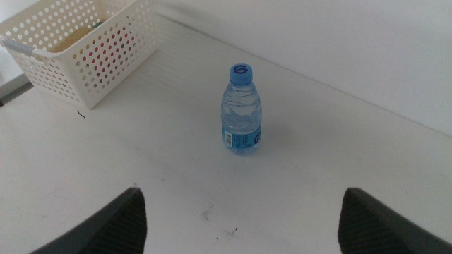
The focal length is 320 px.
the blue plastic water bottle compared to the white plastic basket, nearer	the blue plastic water bottle
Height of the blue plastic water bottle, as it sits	17.6 centimeters
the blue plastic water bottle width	6.1 centimeters
